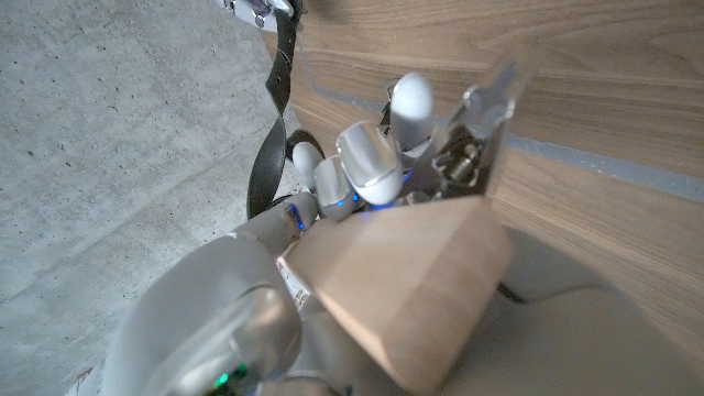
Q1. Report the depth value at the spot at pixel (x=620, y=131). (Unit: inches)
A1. 8.4 in

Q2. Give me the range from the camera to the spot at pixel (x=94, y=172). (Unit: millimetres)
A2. 612 mm

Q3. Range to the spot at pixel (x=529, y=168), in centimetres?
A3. 30.0 cm

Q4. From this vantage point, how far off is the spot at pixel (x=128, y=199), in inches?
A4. 26.7 in

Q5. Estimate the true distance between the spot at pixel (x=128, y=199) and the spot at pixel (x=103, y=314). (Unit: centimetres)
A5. 36.5 cm

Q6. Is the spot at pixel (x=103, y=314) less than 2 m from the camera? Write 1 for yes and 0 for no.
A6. 1

